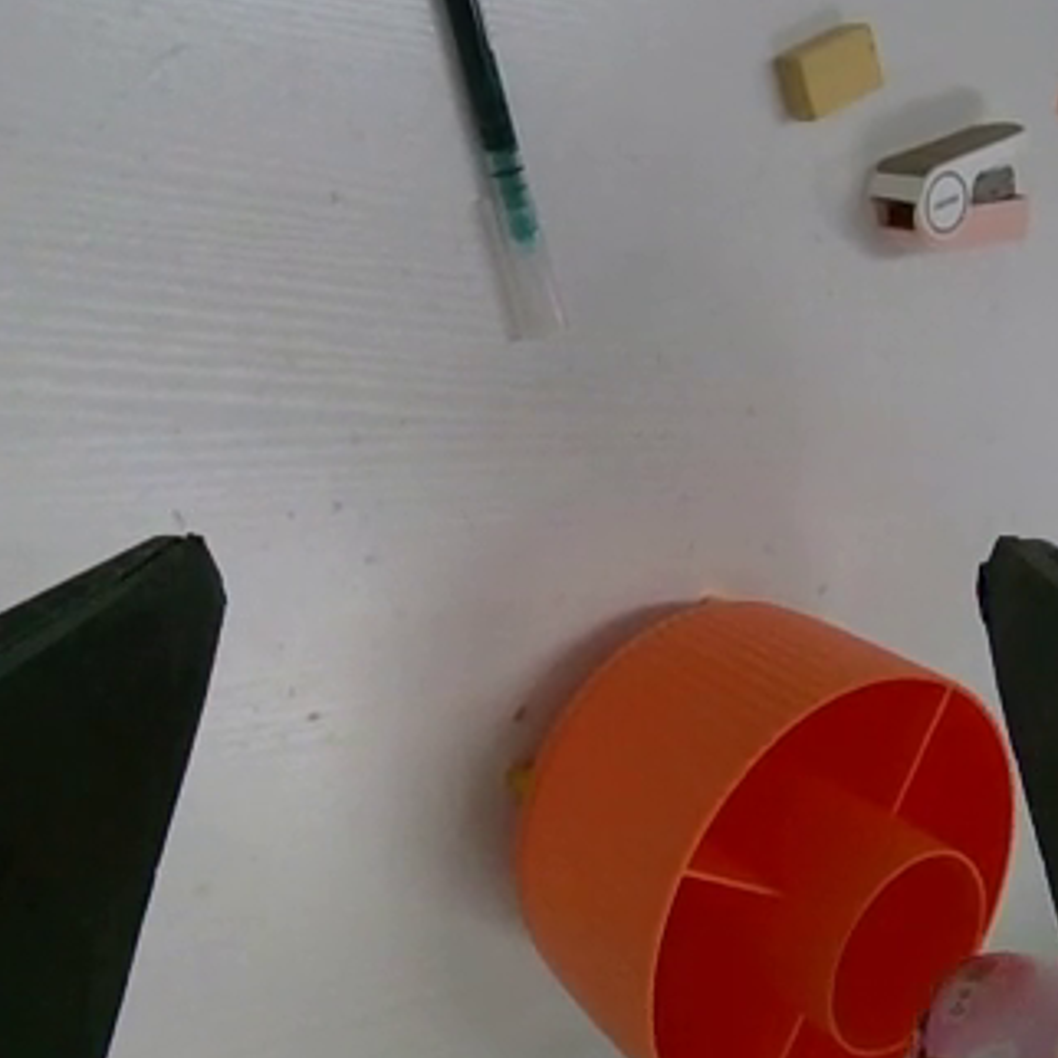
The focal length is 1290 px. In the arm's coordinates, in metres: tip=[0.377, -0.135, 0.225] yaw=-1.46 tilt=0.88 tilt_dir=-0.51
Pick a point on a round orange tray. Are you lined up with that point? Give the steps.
Round orange tray: pixel (767, 806)
Going straight down, the gripper lands at: (132, 344)
Offset right in the picture ~ 0.154 m
Offset up in the picture ~ -0.146 m
Picture right, in the arm's axes = (cos(yaw), sin(yaw)) = (cos(-1.46), sin(-1.46)) = (0.111, -0.994)
Picture up, in the arm's axes = (-sin(yaw), cos(yaw)) = (0.994, 0.111)
Move = offset right * picture right + offset up * picture up = 0.154 * (0.111, -0.994) + (-0.146) * (0.994, 0.111) = (-0.128, -0.169) m
New position = tip + move = (0.377, -0.135) + (-0.128, -0.169) = (0.249, -0.304) m
Length of the move = sqrt((-0.128)**2 + (-0.169)**2) = 0.212 m
Lined up (within 0.02 m)? 0.212 >= 0.02, so no
